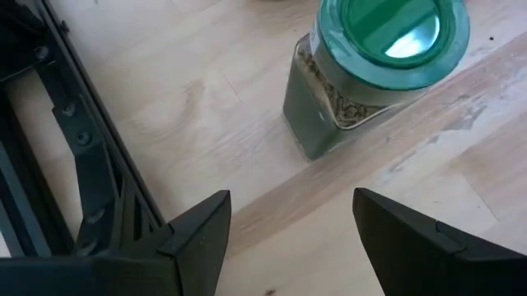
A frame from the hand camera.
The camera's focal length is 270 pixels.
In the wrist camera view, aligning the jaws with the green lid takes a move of 2.4 centimetres to the right and 5.9 centimetres up.
